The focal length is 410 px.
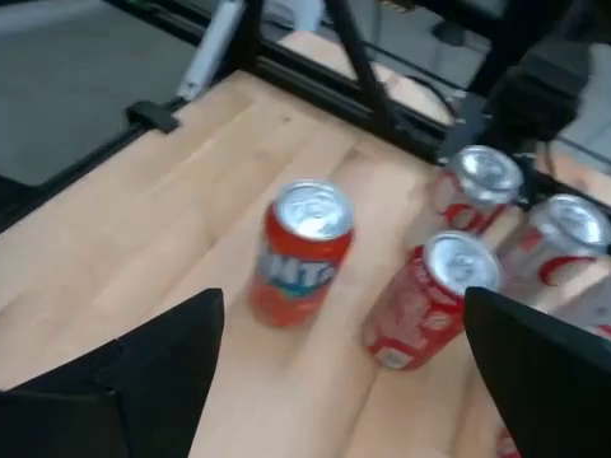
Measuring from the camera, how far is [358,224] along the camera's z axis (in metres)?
0.445

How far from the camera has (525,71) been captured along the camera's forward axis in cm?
43.4

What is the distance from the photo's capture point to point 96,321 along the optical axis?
321mm

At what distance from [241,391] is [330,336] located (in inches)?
3.46

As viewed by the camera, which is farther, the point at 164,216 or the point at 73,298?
the point at 164,216

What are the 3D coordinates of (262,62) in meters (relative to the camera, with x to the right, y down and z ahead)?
(-0.059, -0.231, 0.578)

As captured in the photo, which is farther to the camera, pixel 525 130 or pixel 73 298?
pixel 525 130

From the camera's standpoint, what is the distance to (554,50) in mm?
430

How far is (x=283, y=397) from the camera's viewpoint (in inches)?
12.39

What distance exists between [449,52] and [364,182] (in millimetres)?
2701

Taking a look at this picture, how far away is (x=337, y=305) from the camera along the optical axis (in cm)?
37.7

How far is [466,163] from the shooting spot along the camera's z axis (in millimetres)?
353

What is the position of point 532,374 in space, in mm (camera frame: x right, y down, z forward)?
(44, 28, 78)

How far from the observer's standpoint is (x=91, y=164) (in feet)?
1.362

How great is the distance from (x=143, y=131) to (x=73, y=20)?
206.0 cm

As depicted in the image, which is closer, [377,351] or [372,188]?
[377,351]

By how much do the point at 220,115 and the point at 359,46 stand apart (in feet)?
0.610
